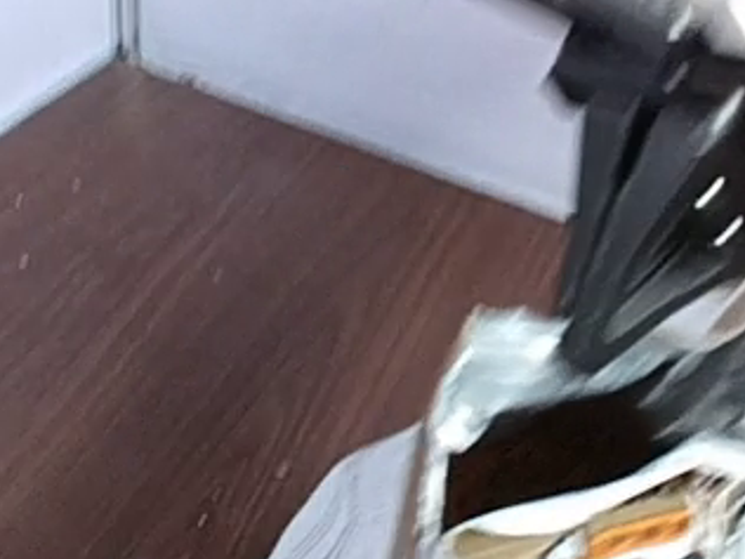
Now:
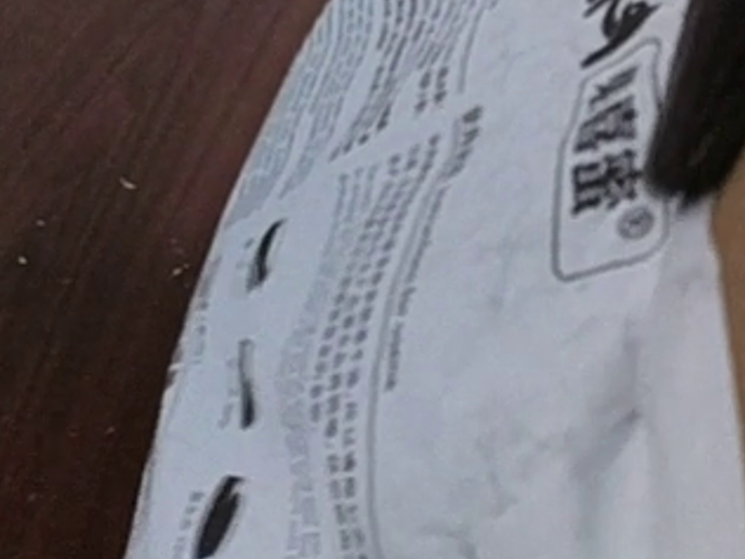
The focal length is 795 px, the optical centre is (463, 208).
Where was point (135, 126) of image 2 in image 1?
[288, 425]
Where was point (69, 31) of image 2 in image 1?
[237, 346]
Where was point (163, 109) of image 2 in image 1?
[309, 413]
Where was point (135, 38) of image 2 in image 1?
[287, 355]
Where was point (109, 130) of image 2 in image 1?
[268, 427]
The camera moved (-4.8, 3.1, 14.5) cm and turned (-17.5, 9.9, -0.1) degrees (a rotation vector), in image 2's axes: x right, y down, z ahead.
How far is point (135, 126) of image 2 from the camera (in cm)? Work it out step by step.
Same point in image 1: (288, 425)
Lens distortion: too large to triangulate
Estimated depth ≈ 39.3 cm
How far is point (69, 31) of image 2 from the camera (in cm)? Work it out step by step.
Same point in image 1: (237, 346)
Lens distortion: too large to triangulate
Estimated depth ≈ 41.4 cm
